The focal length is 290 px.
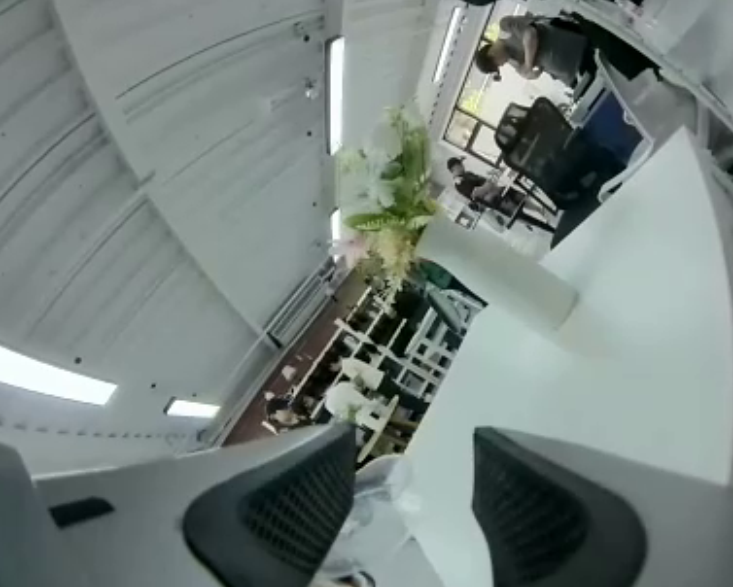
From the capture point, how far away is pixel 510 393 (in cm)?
39.7

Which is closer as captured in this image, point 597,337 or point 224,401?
point 597,337

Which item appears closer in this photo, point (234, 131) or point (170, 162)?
point (170, 162)

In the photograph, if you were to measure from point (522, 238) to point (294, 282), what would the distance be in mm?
3548

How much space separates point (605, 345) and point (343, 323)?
4.468 metres

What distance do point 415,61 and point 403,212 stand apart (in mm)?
4641

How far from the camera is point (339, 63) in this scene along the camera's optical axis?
209.2 cm

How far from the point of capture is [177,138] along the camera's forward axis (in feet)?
5.868

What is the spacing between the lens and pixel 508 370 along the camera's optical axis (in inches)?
17.92

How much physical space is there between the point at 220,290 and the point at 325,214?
2.122 m

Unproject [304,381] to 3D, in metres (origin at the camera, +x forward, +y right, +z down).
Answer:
(4.500, -0.981, 1.367)

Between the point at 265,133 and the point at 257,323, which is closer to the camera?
the point at 265,133

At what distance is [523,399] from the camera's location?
0.347m

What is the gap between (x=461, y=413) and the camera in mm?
554

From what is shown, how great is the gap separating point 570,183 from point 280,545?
198.5 centimetres

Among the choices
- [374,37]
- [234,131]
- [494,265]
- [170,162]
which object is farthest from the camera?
[374,37]

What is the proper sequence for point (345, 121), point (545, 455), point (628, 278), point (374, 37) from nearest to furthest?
point (545, 455) → point (628, 278) → point (374, 37) → point (345, 121)

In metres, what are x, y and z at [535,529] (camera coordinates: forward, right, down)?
(0.067, 0.049, 0.074)

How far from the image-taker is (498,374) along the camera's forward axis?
1.595 feet

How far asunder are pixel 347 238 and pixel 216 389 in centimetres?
473.4

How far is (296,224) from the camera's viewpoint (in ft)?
12.858

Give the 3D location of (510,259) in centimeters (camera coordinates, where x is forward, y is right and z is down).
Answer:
(36.5, 19.4, -4.6)

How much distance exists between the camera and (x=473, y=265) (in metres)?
0.369
